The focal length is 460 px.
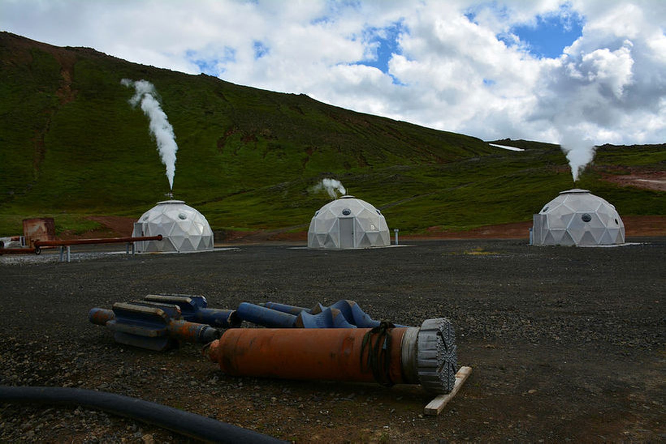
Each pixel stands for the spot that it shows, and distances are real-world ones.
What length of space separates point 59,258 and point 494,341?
2848cm

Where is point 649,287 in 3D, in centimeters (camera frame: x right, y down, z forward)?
(776, 160, 1130)

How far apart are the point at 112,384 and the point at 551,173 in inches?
3172

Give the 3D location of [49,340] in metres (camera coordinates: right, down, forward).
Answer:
(-4.55, 1.90, 7.39)

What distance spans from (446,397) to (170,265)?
1892cm

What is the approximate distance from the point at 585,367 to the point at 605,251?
20578 mm

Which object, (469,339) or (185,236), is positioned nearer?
(469,339)

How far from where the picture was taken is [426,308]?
9.27 m

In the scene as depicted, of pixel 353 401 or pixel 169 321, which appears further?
pixel 169 321

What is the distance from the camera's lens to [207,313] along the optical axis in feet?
23.0

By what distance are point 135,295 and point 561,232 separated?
87.1ft

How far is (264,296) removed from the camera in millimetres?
11414

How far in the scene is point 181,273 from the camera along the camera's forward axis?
691 inches

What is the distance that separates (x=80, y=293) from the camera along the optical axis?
497 inches

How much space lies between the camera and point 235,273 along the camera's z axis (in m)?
17.0

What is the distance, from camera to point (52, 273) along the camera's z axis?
18.7 metres

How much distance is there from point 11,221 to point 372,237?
38234mm

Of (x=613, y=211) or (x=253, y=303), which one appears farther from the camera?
(x=613, y=211)

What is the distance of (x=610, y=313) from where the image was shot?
8.41 meters

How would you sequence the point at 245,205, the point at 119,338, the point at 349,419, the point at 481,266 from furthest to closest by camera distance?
the point at 245,205 > the point at 481,266 > the point at 119,338 > the point at 349,419

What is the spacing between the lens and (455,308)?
9250mm

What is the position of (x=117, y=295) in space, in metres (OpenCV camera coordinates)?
(-5.71, 1.94, 12.21)

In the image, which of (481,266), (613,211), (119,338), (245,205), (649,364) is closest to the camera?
(649,364)
